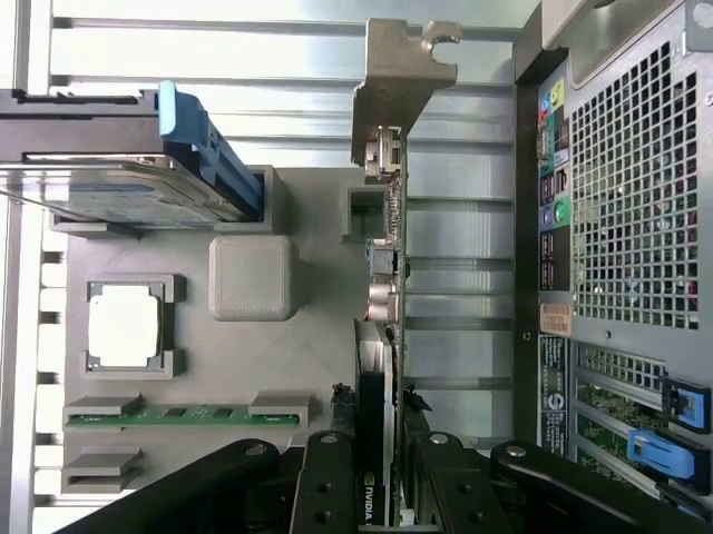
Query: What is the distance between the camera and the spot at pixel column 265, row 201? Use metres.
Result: 0.248
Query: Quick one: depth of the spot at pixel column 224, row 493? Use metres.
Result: 0.088
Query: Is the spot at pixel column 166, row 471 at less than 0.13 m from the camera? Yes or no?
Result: No
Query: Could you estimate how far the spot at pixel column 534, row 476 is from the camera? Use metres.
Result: 0.091
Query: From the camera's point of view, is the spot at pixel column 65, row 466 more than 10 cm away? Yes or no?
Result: Yes
